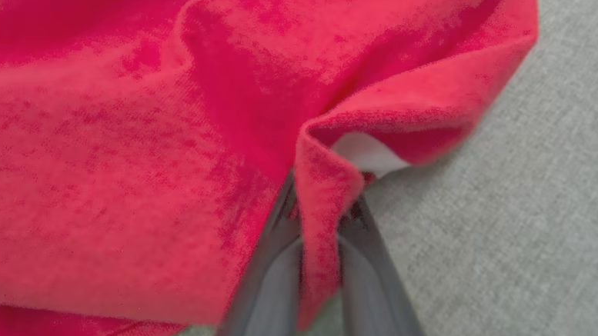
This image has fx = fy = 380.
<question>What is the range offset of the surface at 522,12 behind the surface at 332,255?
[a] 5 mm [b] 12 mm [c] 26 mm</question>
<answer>c</answer>
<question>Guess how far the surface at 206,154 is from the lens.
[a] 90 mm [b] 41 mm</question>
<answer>a</answer>
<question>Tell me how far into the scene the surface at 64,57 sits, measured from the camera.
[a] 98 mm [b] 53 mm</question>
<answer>a</answer>
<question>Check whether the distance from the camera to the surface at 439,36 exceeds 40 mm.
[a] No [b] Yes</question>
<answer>b</answer>
